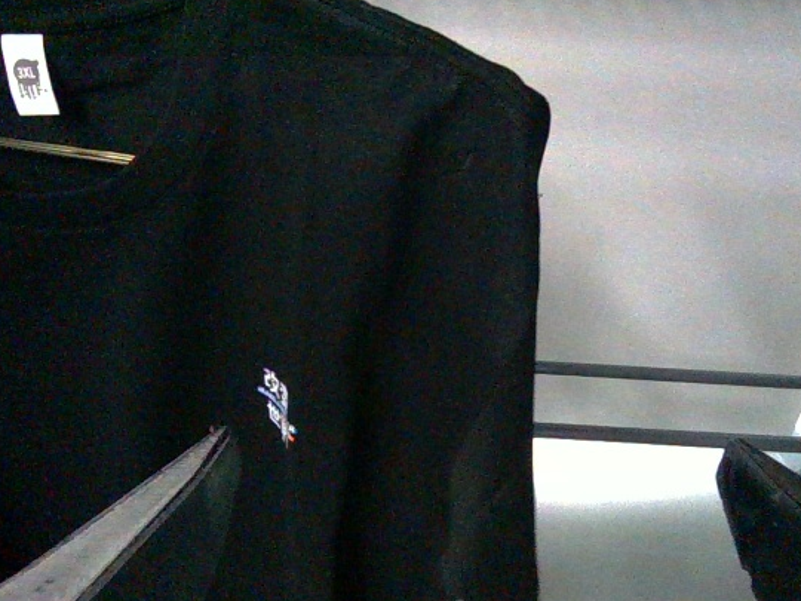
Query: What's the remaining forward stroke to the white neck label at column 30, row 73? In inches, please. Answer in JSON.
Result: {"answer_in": 6.3}
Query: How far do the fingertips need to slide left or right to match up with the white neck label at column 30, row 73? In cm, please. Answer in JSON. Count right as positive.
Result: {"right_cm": -15.5}
